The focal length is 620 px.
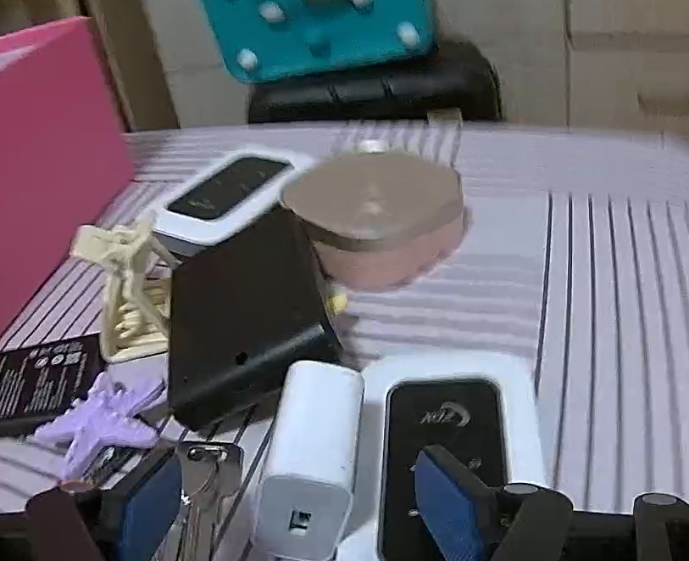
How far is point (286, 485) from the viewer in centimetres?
15.5

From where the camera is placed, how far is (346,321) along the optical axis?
25.8 cm

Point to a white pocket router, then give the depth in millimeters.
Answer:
[443, 417], 200 millimeters

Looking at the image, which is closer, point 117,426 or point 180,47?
point 117,426

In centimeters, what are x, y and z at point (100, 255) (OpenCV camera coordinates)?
(-10.1, -1.1, 24.8)

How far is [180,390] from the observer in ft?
0.69

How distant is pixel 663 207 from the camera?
0.30 m

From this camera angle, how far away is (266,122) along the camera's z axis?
0.89 meters

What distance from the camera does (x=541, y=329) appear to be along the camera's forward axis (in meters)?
0.24

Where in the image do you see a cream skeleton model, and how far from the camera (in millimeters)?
(131,284), 253 millimeters

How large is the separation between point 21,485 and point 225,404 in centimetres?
9.0

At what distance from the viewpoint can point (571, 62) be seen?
0.99 meters

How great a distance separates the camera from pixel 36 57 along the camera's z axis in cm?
28.9

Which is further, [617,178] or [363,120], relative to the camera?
[363,120]

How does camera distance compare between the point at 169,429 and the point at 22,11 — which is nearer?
the point at 169,429

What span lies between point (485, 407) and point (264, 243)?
11.3 centimetres

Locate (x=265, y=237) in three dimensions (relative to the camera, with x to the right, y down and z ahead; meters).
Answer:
(-0.033, -0.018, 0.261)

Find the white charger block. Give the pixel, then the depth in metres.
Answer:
(308,471), 0.154 metres

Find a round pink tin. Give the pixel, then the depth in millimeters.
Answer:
(375, 221), 265 millimeters

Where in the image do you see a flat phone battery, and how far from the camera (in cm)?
(30, 386), 24.2 cm

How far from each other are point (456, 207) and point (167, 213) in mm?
142

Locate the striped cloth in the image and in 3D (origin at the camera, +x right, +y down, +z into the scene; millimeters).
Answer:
[642,344], at (118, 23, 228)

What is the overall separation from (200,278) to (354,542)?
0.13m
